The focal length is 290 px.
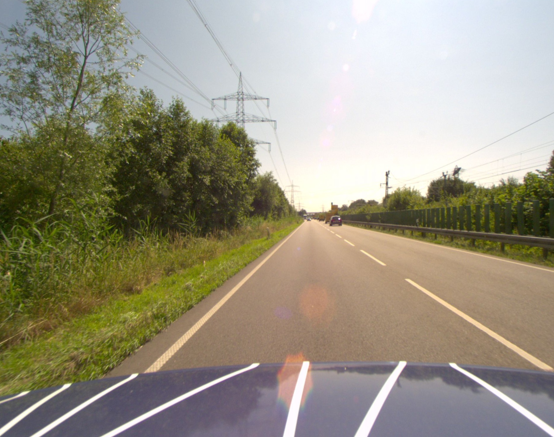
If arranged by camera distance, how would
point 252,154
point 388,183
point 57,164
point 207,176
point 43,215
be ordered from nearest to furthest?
point 57,164 < point 43,215 < point 207,176 < point 252,154 < point 388,183

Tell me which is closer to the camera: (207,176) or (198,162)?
(198,162)

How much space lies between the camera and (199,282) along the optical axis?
7170 millimetres

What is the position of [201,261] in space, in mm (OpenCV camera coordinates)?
(-2620, 1530, 10538)

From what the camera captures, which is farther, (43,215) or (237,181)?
(237,181)

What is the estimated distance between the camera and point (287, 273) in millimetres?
8538

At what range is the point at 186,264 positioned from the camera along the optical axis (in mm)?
9141

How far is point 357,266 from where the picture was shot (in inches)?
352

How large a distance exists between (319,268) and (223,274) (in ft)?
9.88

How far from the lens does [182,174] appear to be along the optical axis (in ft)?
43.3

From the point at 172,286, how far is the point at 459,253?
10.5m

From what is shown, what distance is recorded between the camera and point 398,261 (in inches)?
379

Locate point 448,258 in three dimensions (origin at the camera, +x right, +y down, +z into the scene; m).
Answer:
(6.21, 1.44, 9.68)

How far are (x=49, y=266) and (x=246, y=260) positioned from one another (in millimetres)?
6119

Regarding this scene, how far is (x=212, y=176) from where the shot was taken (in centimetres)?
1755

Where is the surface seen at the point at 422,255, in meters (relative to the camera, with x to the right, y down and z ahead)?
(5.72, 1.46, 10.65)

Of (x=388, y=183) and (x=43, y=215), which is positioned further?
(x=388, y=183)

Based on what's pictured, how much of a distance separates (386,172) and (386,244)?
49.9 meters

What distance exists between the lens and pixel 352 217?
50.1 meters

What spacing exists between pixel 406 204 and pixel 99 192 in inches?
1128

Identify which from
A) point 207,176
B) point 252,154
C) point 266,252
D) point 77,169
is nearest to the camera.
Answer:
point 77,169

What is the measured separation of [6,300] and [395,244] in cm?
1463

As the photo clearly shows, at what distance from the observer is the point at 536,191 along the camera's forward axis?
472 inches
